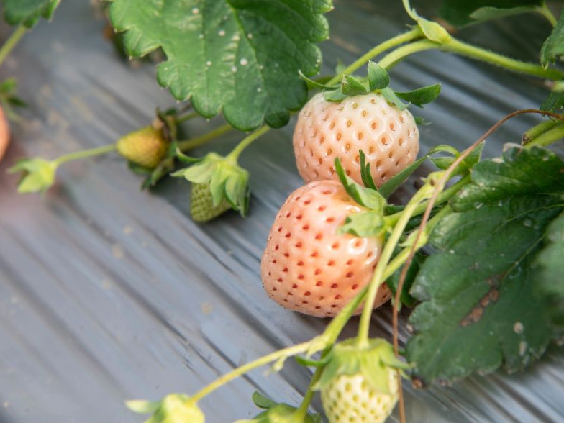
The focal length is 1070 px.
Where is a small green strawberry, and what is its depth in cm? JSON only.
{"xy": [216, 184], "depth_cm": 32.1}
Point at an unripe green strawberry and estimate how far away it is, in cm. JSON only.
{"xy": [144, 147], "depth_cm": 35.4}
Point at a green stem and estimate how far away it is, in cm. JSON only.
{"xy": [385, 260], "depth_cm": 26.1}
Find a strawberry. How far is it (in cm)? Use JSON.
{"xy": [319, 253], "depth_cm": 27.6}
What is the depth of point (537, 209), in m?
0.281
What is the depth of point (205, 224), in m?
0.348
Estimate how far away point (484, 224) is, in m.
0.277
